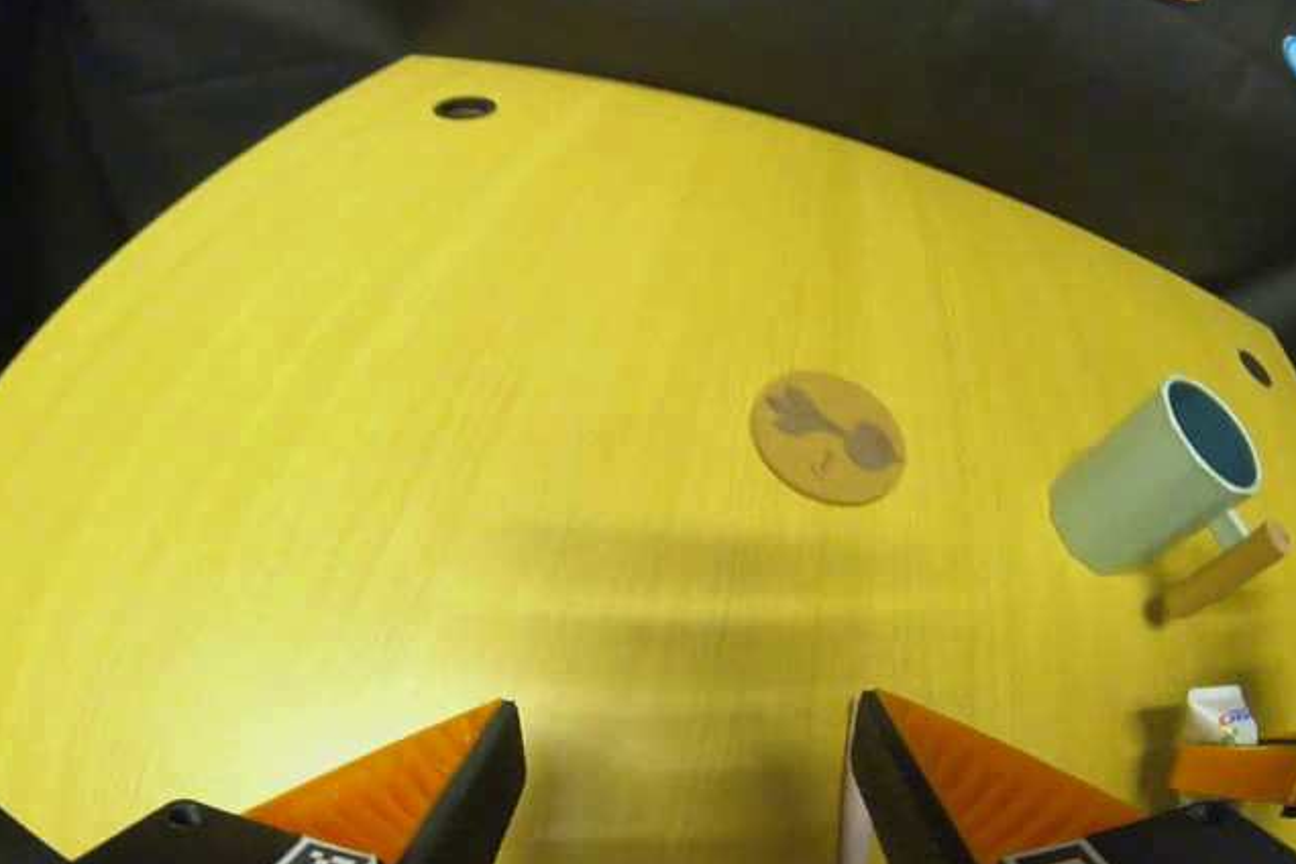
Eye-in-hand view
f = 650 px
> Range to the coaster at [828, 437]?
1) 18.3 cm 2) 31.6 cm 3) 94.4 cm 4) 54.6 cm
2
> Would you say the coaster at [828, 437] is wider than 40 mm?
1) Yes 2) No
1
